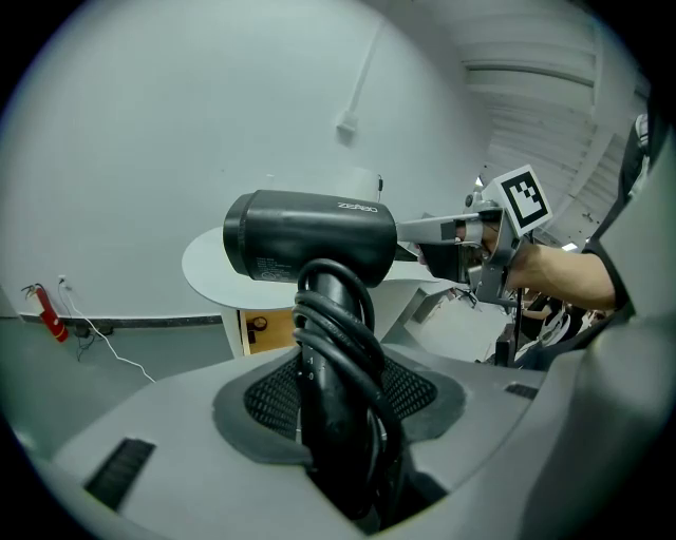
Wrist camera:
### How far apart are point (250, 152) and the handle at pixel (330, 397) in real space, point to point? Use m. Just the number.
0.831

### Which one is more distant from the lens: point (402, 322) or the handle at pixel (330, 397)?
point (402, 322)

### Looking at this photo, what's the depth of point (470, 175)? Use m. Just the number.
1.371

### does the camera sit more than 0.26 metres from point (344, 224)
nope

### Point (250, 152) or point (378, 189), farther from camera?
point (378, 189)

